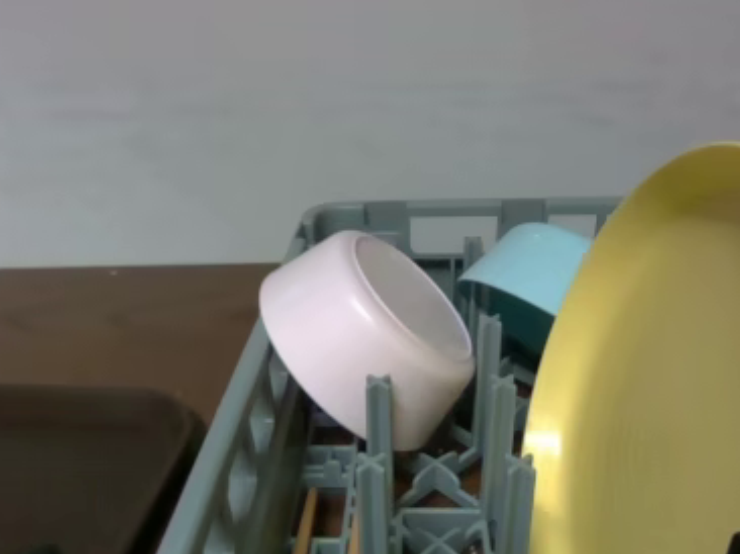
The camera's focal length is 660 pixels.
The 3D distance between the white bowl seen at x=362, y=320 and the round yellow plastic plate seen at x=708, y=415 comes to fourteen centimetres.
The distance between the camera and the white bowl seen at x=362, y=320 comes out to twenty-nine centimetres.
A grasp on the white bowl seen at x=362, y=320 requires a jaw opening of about ten centimetres.
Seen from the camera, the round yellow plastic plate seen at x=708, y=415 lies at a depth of twenty-two centimetres.
